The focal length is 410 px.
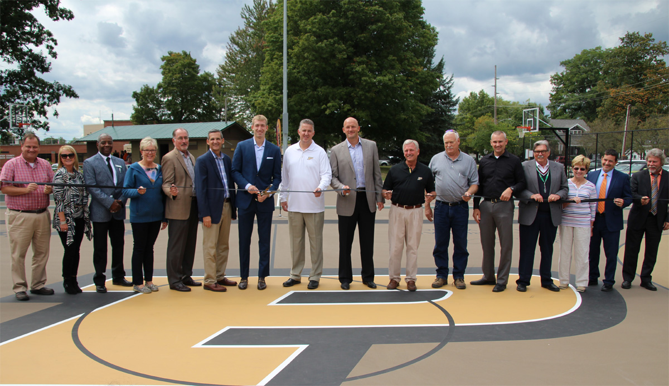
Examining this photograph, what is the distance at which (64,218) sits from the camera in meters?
4.85

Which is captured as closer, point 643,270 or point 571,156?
point 643,270

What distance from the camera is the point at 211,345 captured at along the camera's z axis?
358cm

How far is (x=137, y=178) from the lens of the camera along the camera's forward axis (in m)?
5.04

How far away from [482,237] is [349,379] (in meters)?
3.13

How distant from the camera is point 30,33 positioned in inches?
914

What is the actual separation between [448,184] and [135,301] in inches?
161

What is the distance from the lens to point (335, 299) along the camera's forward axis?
491cm

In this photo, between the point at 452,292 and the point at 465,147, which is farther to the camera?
the point at 465,147

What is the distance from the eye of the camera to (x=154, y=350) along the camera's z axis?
3457 mm

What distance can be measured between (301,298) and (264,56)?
3620 cm

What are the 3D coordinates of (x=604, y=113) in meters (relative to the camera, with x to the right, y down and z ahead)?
(31.49, -9.31, 48.12)

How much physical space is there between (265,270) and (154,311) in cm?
139

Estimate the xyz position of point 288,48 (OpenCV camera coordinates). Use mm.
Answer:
(-2997, -9445, 26844)

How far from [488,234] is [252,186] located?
3.11 meters

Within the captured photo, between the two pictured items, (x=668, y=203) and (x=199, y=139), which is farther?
(x=199, y=139)

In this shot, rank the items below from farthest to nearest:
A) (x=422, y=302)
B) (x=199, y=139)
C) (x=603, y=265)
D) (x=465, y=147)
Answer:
(x=465, y=147) > (x=199, y=139) > (x=603, y=265) > (x=422, y=302)

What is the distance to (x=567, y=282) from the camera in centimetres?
536

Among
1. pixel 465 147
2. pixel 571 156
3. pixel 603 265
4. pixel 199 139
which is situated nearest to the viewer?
pixel 603 265

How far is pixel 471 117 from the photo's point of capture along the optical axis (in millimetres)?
66188

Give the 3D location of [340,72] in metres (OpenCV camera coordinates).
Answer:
(0.40, -7.64, 26.02)

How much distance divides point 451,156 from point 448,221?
87 centimetres

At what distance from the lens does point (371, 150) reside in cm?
547
